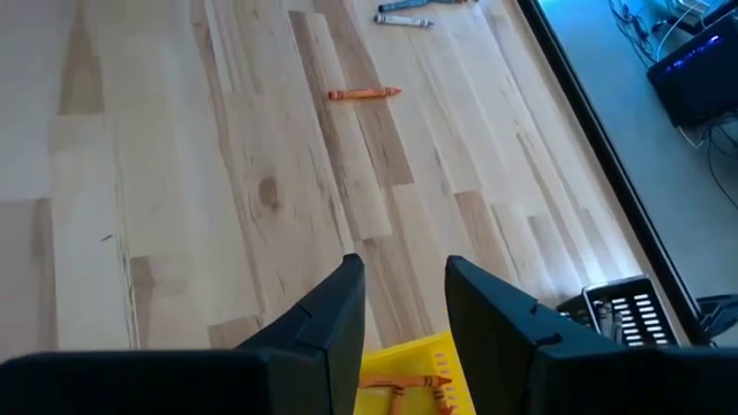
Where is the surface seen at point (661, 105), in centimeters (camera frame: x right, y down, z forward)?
(200.1, -71.3, 259.8)

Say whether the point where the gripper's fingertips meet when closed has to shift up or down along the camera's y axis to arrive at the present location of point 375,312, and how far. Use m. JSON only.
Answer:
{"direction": "down", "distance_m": 0.075}

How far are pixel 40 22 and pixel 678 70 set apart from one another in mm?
3315

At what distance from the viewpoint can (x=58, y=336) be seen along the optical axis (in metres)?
0.244

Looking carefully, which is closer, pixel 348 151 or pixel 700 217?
pixel 348 151

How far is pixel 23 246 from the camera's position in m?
0.254

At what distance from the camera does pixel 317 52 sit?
16.43 inches

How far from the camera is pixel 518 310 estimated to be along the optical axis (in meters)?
0.071

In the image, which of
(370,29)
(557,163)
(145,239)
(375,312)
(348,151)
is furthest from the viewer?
(557,163)

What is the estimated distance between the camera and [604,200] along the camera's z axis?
1.684 feet

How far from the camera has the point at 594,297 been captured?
1.328 feet

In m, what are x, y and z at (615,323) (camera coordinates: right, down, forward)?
(0.268, 0.131, 0.416)

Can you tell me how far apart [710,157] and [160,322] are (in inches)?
134.91

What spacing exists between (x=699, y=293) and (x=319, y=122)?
2434 mm

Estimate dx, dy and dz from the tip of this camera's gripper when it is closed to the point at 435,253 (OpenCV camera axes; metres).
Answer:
(0.049, 0.028, 0.270)

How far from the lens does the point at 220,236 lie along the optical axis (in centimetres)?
30.6

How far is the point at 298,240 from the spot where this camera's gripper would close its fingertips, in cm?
23.5

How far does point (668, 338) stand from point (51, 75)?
24.83 inches

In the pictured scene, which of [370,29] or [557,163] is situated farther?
[557,163]

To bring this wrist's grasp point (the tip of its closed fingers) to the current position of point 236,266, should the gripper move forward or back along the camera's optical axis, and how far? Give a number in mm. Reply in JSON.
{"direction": "forward", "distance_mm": 193}

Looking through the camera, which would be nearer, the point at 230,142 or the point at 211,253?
the point at 211,253

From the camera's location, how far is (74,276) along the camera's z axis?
0.849 ft

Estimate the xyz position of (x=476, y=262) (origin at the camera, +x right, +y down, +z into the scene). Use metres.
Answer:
(0.106, 0.058, 0.394)

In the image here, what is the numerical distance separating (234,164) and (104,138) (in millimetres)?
101

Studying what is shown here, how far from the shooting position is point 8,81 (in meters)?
0.288

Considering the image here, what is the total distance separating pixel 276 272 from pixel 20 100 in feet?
0.777

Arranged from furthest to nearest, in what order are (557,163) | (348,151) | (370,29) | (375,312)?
1. (557,163)
2. (370,29)
3. (348,151)
4. (375,312)
